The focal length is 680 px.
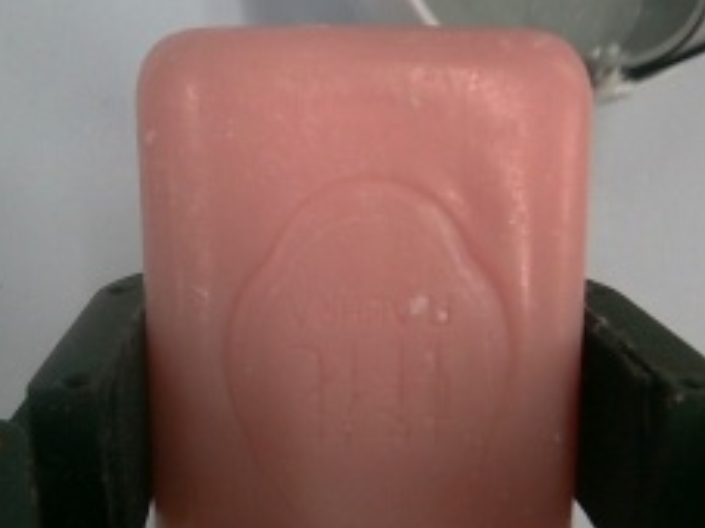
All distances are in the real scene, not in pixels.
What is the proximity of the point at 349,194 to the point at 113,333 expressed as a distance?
3.0 centimetres

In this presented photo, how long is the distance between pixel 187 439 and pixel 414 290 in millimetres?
30

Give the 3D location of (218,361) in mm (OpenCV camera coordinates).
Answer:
(-14, 11, 72)

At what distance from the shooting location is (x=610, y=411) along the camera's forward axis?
7.6cm

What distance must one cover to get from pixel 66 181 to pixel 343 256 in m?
0.10

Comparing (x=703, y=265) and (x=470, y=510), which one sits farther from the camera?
(x=703, y=265)

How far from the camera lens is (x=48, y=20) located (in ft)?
0.48

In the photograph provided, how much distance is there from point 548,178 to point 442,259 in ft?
0.04

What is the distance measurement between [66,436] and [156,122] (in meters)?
0.03

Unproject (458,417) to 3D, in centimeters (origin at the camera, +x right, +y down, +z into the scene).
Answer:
(1.1, 1.7, 7.3)

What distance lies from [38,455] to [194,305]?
0.070 ft

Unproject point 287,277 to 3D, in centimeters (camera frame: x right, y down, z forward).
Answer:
(-0.7, 0.1, 7.0)

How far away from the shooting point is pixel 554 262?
0.242ft

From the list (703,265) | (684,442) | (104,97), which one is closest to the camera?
(684,442)

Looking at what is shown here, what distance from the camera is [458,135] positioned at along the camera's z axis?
0.07 meters

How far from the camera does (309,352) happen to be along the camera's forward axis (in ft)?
0.23

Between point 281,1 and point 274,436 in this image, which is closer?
point 274,436

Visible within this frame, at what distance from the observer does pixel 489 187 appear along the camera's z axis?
7.1 cm

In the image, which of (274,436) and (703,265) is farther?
(703,265)

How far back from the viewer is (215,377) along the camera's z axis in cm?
7.2

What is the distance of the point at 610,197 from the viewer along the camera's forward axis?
17.7 centimetres

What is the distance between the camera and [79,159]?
0.15 m

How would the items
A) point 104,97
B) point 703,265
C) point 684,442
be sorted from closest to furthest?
1. point 684,442
2. point 104,97
3. point 703,265
